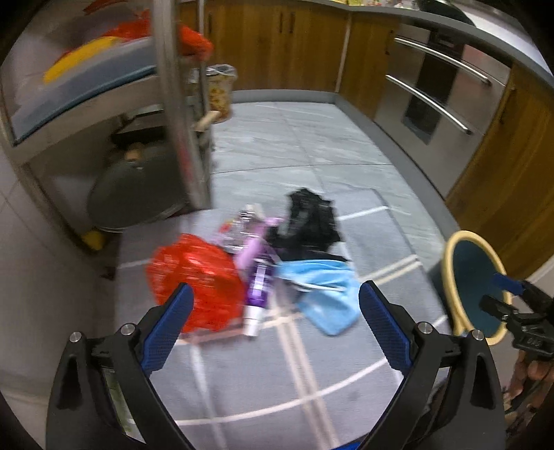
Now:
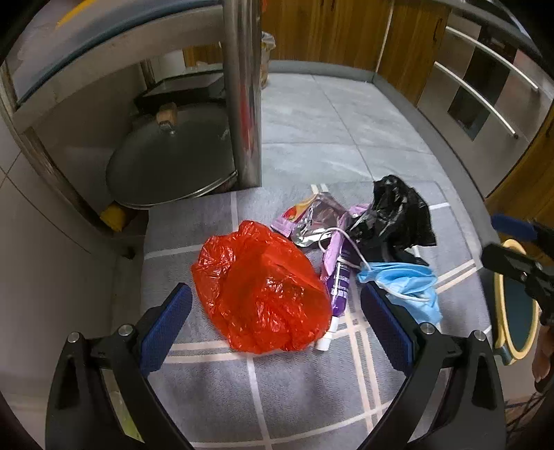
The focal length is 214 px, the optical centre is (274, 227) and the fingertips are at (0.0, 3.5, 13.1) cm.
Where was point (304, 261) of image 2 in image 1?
[227, 263]
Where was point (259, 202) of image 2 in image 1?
[202, 221]
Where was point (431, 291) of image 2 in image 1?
[348, 283]
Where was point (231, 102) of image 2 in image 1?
[171, 147]
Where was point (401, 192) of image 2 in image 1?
[304, 201]
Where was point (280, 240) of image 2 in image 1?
[209, 247]
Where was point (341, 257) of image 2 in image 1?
[261, 259]
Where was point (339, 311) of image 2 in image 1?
[265, 303]
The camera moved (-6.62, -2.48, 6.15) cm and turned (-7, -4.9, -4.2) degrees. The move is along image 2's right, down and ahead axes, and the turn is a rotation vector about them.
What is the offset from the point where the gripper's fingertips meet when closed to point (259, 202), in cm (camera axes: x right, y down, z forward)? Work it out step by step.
Same point in image 1: (202, 221)
Lens distortion: too large to triangulate
Depth ~ 28.7 cm
Right of the camera = (x - centre x) * depth / focal length = (259 - 274) * 28.7 / 214 = -2.0 cm
Down from the camera = (y - centre y) * depth / focal length = (202 - 227) * 28.7 / 214 = -3.4 cm
From the fingertips = (right, down, depth) - fingertips = (-2.0, -3.4, 28.7) - (0.0, 3.5, 13.1) = (-2.0, -6.9, 15.6) cm
Would closing now pinch that exact spot? no
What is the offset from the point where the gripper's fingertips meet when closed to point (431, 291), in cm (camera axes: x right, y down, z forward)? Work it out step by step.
Same point in image 1: (348, 283)
Lens distortion: too large to triangulate
Depth ~ 20.1 cm
Right of the camera ~ 19.3 cm
Down from the camera ~ 8.0 cm
From the fingertips = (right, down, depth) - fingertips = (19.3, 8.0, 20.1) - (0.0, 3.5, 13.1) = (19.3, 4.5, 7.0) cm
Would closing now pinch that exact spot? no
